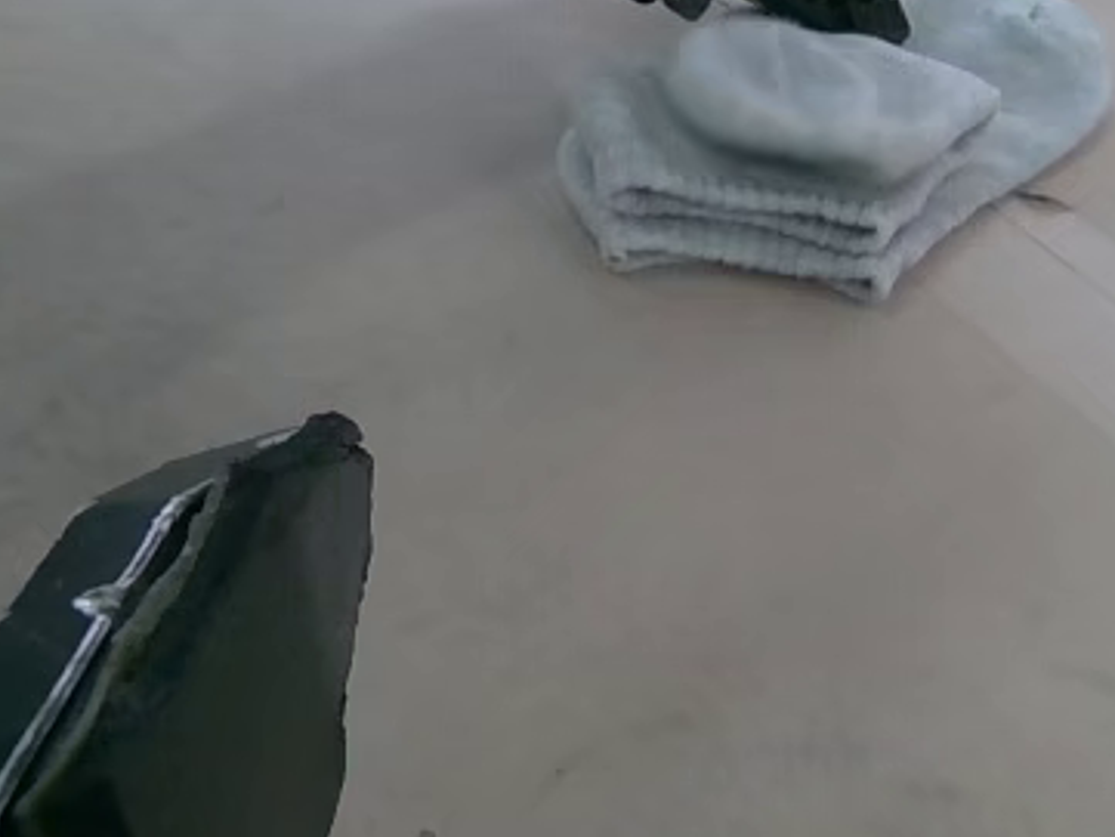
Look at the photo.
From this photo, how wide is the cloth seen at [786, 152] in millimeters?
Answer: 66
